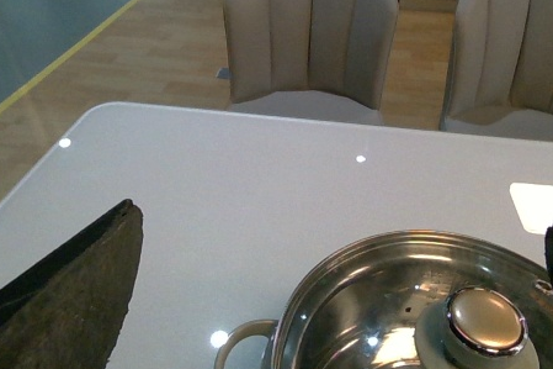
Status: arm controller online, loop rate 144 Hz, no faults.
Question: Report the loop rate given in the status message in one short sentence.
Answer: The loop rate is 144 Hz.

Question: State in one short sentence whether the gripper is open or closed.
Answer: The gripper is open.

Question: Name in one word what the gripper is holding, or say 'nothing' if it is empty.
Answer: Nothing

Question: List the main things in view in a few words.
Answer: Lidded pot, white table, chairs, wooden floor, gripper fingers

Question: How far should the end effector advance along its axis to be level with the pot at (x=317, y=289)? [metres]
Answer: 0.172 m.

